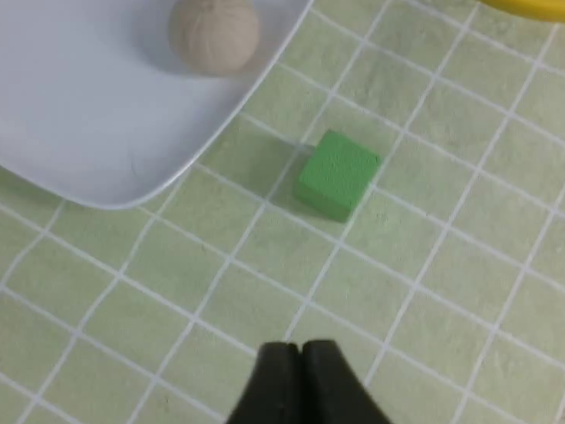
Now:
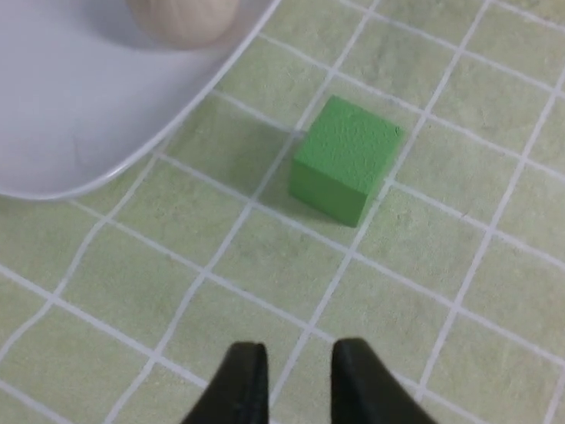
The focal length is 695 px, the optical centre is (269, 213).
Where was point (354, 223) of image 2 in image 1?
[343, 220]
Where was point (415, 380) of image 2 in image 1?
[382, 339]
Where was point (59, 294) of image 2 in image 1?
[123, 272]
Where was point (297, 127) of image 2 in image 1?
[302, 141]
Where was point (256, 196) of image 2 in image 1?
[268, 197]
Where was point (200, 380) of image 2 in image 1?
[227, 338]
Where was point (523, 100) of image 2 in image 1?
[482, 119]
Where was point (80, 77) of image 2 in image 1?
[133, 99]
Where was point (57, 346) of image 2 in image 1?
[124, 311]
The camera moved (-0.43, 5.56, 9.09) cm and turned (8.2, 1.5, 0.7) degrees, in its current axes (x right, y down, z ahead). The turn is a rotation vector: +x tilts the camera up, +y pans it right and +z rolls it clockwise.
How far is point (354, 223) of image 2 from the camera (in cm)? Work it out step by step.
Same point in image 1: (343, 220)
Lens distortion: small
Without the rotation = (343, 220) rotated by (-8.2, -1.5, -0.7) degrees = (326, 319)
Disparity in y = 319 - 223 = 96 px
Pixels from centre = 319 - 213 = 106 px
Depth = (focal length * move down - pixels from centre * move ahead) / disparity = (695 * 5.56 - 106 * 9.09) / 96 = (3864.2 - 963.54) / 96 = 2900.66 / 96 = 30.2 cm
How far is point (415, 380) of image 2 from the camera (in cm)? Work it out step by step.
Same point in image 1: (382, 339)
Lens distortion: small
Without the rotation = (382, 339) rotated by (-8.2, -1.5, -0.7) degrees = (369, 443)
Disparity in y = 443 - 380 = 63 px
Pixels from centre = 443 - 213 = 230 px
Depth = (focal length * move down - pixels from centre * move ahead) / disparity = (695 * 5.56 - 230 * 9.09) / 63 = (3864.2 - 2090.7) / 63 = 1773.5 / 63 = 28.2 cm
